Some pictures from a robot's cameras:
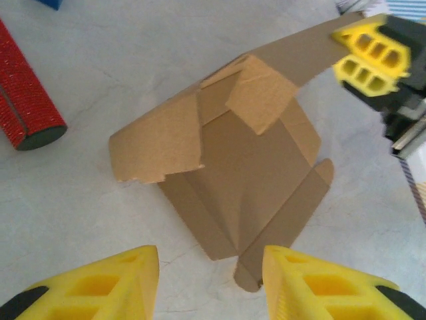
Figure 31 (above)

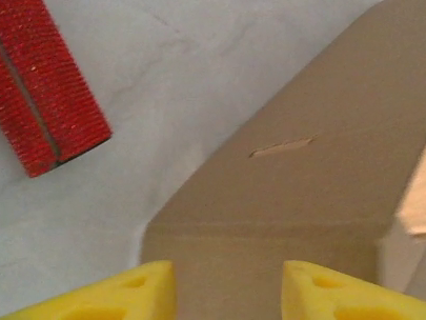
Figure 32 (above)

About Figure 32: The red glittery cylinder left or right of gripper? left
